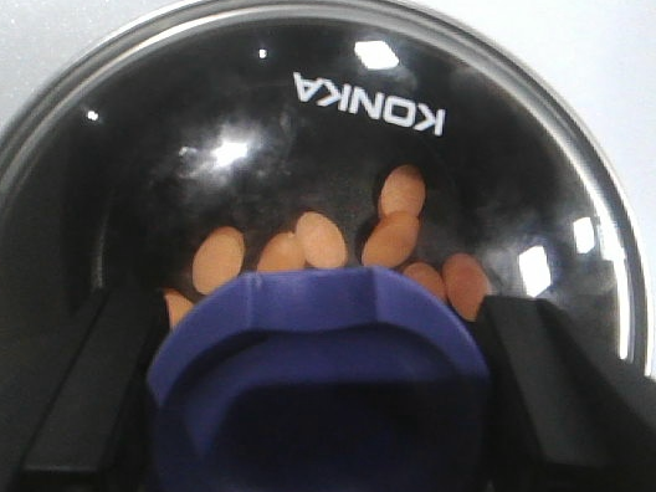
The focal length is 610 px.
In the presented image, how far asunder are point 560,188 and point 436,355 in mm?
88

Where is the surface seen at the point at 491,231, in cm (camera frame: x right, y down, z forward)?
(5.9, -0.5, 22.1)

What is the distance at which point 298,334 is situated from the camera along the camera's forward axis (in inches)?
3.61

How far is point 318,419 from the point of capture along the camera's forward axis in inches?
3.73

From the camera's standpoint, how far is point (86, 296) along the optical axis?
8.65 inches

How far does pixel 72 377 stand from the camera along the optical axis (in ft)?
0.286

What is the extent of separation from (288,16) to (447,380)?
0.094 metres

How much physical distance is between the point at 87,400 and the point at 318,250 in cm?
15.8

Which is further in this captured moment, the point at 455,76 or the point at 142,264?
the point at 142,264

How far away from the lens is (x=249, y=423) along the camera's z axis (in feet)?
0.310

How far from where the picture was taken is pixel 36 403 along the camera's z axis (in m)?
0.081

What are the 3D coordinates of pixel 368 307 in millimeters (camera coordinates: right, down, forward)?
(6, 9, 91)

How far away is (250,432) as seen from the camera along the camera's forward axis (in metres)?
0.095

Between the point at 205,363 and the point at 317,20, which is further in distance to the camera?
the point at 317,20

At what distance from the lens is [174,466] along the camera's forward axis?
0.095 meters

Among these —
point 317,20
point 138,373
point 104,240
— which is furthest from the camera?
point 104,240

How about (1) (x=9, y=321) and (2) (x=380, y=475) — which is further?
(1) (x=9, y=321)

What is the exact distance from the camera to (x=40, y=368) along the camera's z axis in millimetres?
87

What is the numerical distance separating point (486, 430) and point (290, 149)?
15.8cm

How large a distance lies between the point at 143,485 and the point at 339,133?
0.522 feet

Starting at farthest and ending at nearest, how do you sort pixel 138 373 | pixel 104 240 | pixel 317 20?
pixel 104 240
pixel 317 20
pixel 138 373

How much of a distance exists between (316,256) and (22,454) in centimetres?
16.7

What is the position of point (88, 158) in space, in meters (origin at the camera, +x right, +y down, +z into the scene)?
(-0.071, -0.026, 0.179)
